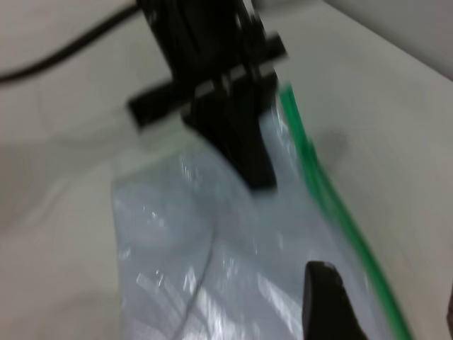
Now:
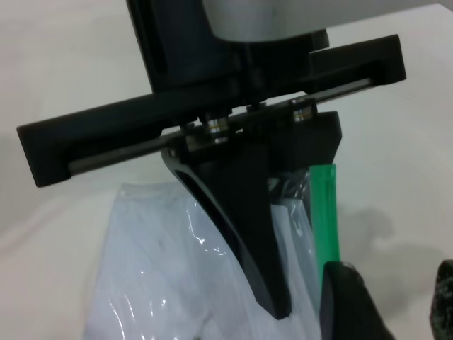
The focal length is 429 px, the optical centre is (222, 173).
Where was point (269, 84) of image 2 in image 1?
moved
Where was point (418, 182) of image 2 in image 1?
[366, 189]
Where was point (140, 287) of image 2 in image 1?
[156, 302]
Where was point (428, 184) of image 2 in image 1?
[374, 191]
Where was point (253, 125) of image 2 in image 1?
moved
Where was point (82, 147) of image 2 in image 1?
moved
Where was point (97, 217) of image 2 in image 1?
[106, 245]
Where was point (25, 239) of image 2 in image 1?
[44, 272]
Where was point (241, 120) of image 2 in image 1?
moved
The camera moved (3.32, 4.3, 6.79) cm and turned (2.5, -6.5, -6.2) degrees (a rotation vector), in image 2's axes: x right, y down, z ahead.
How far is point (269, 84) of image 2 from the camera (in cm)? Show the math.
In image 1: it moved, so can't triangulate
Depth by eye ≈ 13.5 cm
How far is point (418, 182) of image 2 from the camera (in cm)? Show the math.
In image 1: (366, 189)
Lens distortion: small
Corrected for the turn = (366, 189) rotated by (-2.5, 6.5, 6.2) degrees = (419, 228)
Disparity in y = 228 − 182 = 46 px
Pixels from centre = 228 − 173 = 55 px
Depth = (focal length × move down − pixels from centre × move ahead) ÷ disparity = (429 × 4.3 − 55 × 6.79) ÷ 46 = (1844.7 − 373.45) ÷ 46 = 1471.25 ÷ 46 = 32.0 cm
